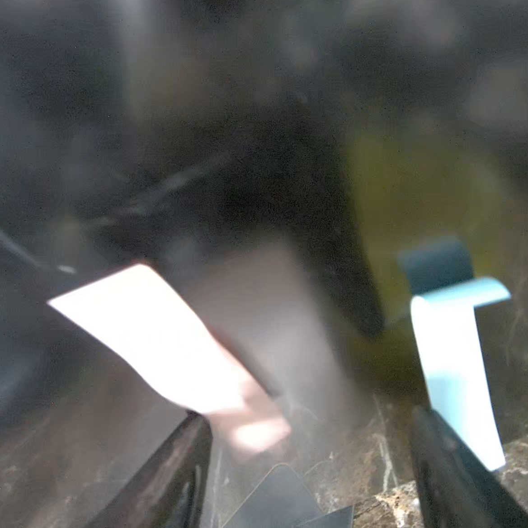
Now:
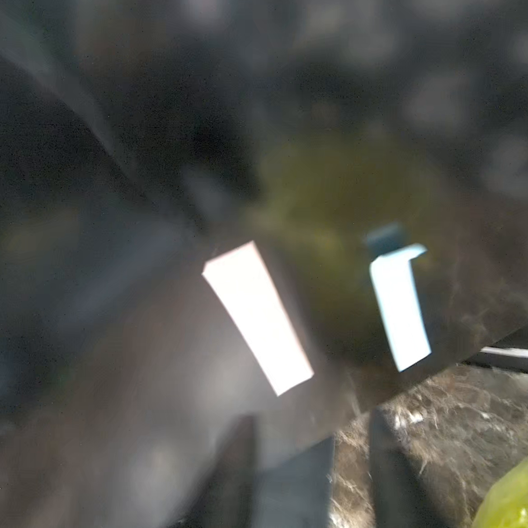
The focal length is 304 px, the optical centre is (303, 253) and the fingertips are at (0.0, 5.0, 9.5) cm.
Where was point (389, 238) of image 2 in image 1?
[440, 256]
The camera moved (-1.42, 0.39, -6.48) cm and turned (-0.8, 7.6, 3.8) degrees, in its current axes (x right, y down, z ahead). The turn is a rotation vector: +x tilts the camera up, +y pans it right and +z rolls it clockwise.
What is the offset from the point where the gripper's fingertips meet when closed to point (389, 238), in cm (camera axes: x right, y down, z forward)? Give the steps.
Match in image 1: (440, 256)
Lens distortion: small
Corrected for the turn = (440, 256) rotated by (0.8, -7.6, -3.8) degrees = (394, 244)
Shift in y = 244 - 238 = 6 px, too small to triangulate
Depth by eye ≈ 14.4 cm
Right of the camera = (x - centre x) · depth / focal length = (389 - 303) · 14.4 / 304 = 4.1 cm
Down from the camera = (y - centre y) · depth / focal length = (238 - 253) · 14.4 / 304 = -0.7 cm
From the fingertips = (right, down, depth) - fingertips = (4.1, -0.7, 14.4) - (0.0, 5.0, 9.5) = (4.1, -5.7, 4.9) cm
Is that point where the fingertips would close? no
